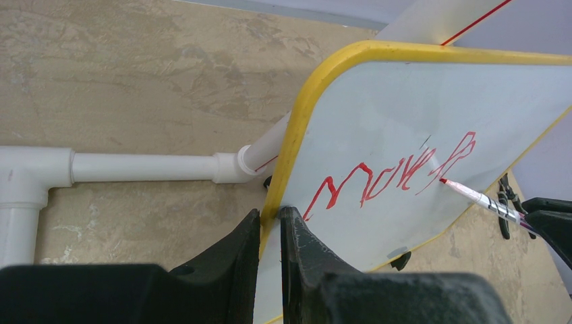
The 3D distance between the surface at x=449, y=129 and the surface at x=558, y=250 comes to 14.9 centimetres.
The photo places the surface at x=187, y=34 at a depth of 36.7 centimetres.
Between the surface at x=545, y=35 and the surface at x=558, y=250, the one lying at greater depth is the surface at x=545, y=35.
